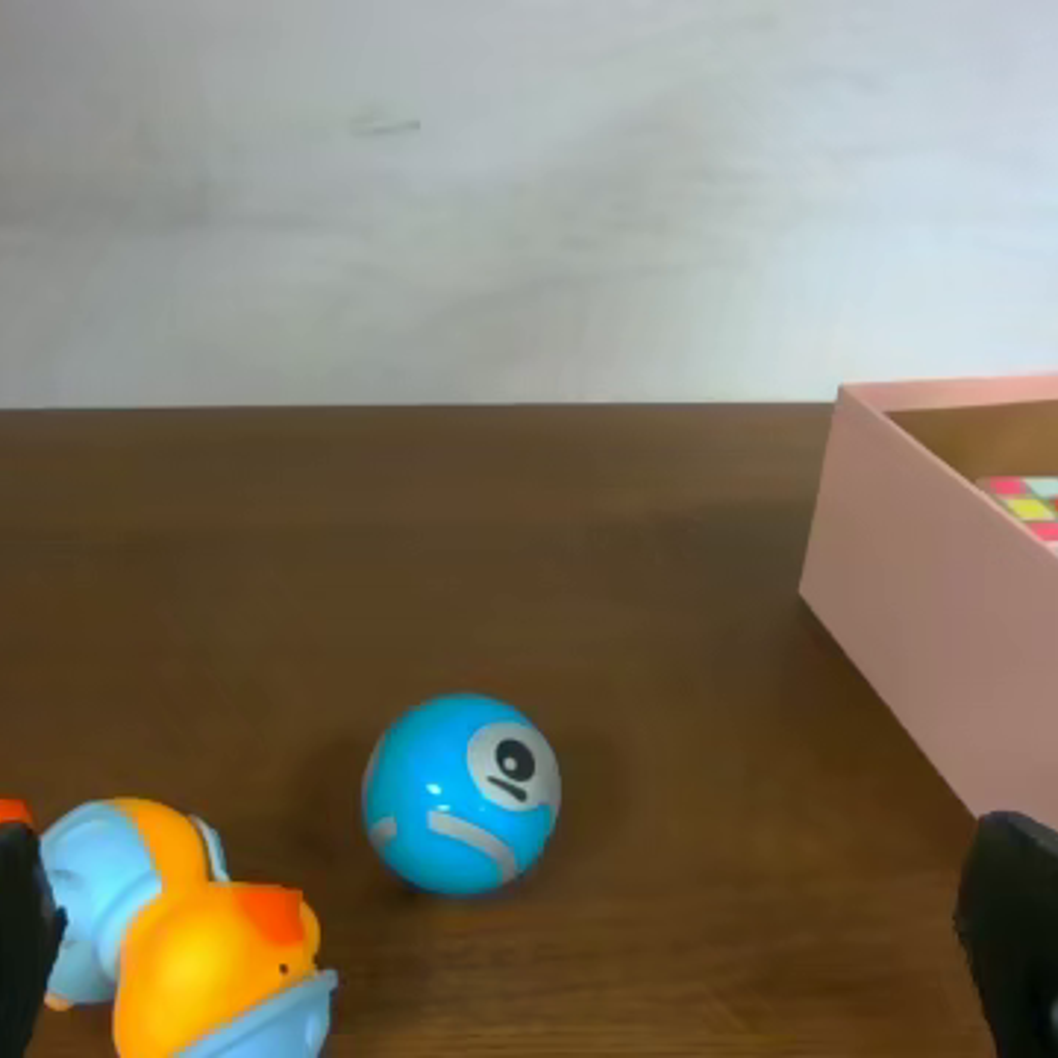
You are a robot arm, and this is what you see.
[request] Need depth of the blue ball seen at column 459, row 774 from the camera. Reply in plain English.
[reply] The range from the camera to the blue ball seen at column 459, row 774 is 0.261 m.
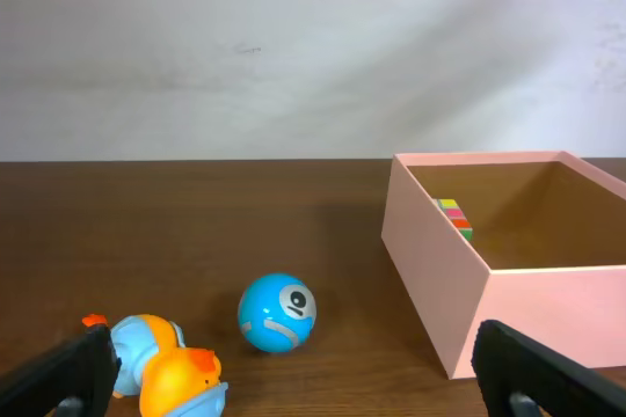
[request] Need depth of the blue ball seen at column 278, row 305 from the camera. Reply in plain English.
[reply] The range from the camera to the blue ball seen at column 278, row 305 is 0.261 m.
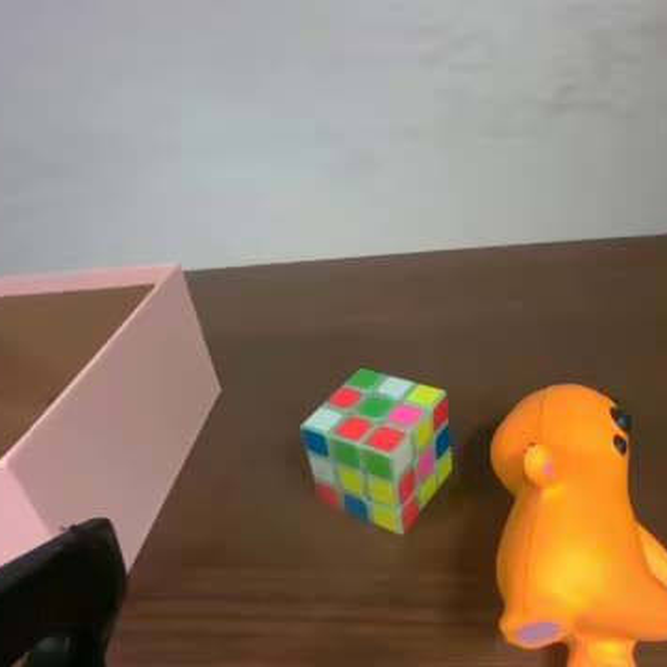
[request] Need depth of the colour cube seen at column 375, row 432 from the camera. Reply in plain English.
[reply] The range from the camera to the colour cube seen at column 375, row 432 is 0.298 m.
